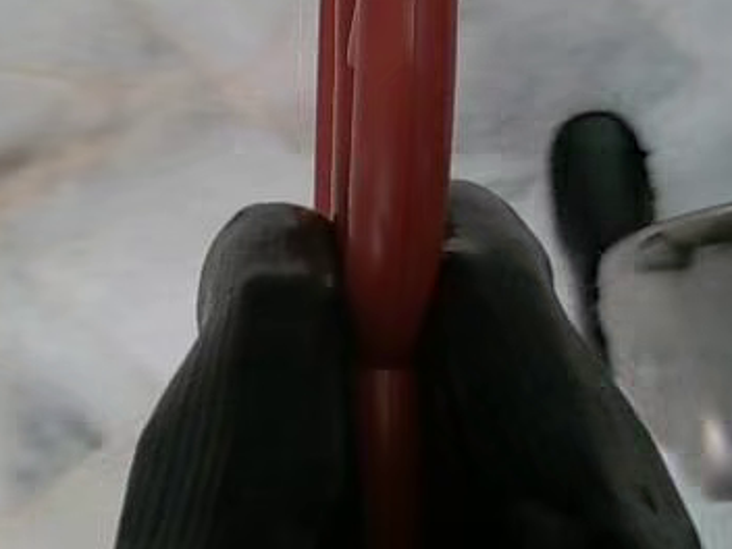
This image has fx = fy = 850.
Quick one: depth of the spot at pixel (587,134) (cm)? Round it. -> That's 60cm.
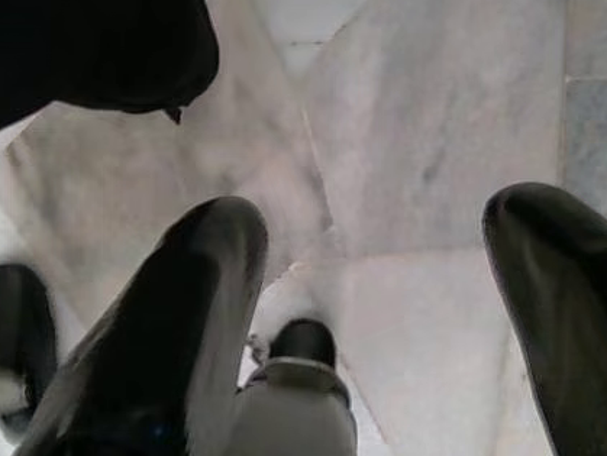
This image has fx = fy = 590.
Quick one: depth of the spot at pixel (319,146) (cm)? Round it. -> That's 64cm.
